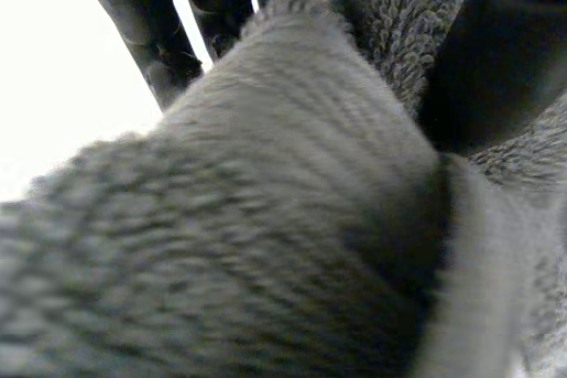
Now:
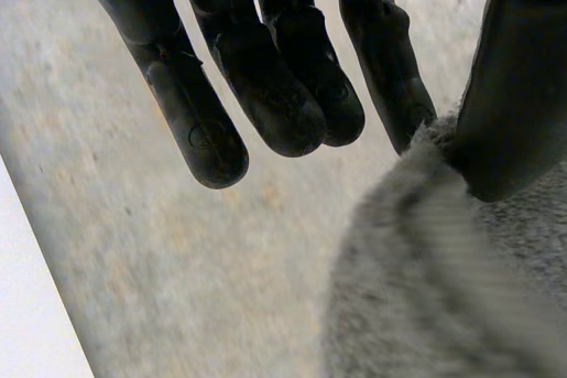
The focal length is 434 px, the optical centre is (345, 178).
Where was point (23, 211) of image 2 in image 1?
out of view
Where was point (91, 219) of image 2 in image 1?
out of view
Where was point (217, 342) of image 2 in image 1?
out of view
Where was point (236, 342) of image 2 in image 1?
out of view
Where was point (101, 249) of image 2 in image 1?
out of view
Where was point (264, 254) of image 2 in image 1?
out of view
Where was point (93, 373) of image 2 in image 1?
out of view
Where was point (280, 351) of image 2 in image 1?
out of view
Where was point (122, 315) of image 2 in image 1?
out of view
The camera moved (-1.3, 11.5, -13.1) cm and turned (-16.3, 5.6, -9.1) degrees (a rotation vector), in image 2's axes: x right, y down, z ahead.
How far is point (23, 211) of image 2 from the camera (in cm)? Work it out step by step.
Match in image 1: out of view, so can't triangulate
Depth ≈ 59.1 cm
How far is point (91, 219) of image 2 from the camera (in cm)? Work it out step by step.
Match in image 1: out of view, so can't triangulate
Depth ≈ 60.6 cm
